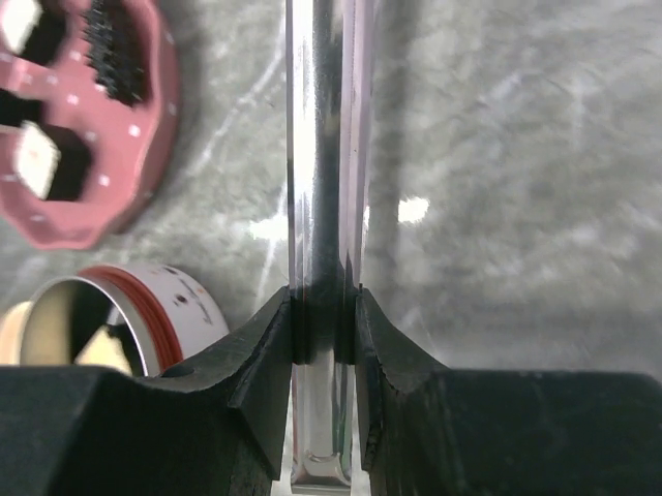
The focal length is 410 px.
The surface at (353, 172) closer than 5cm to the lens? no
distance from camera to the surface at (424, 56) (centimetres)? 17.8cm
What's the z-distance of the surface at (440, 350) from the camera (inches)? 7.0in
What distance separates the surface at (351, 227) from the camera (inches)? 4.9in
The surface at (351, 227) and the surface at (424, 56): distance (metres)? 0.100m
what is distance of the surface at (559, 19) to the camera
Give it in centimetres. 15.5cm
